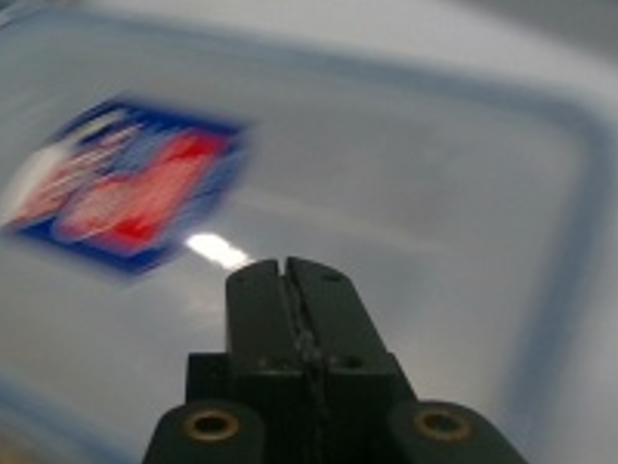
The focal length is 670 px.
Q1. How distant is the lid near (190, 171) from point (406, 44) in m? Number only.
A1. 0.111

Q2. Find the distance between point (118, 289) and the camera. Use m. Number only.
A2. 0.227

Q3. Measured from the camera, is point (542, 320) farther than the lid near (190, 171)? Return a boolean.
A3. false

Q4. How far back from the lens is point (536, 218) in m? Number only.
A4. 0.233

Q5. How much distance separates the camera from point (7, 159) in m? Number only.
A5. 0.272

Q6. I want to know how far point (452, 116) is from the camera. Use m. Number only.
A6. 0.267

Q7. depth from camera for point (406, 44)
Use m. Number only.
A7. 0.299

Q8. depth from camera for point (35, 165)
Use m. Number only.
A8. 0.268

